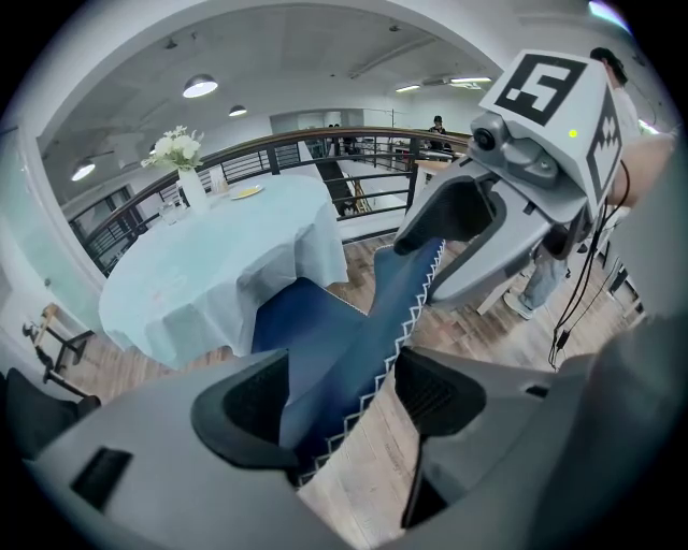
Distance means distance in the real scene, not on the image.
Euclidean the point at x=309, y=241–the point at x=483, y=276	35.0 cm
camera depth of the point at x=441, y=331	86.7 cm
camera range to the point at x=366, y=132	100.7 cm
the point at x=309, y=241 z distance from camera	37.9 cm
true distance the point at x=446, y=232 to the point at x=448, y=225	0.8 cm
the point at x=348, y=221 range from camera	160.0 cm
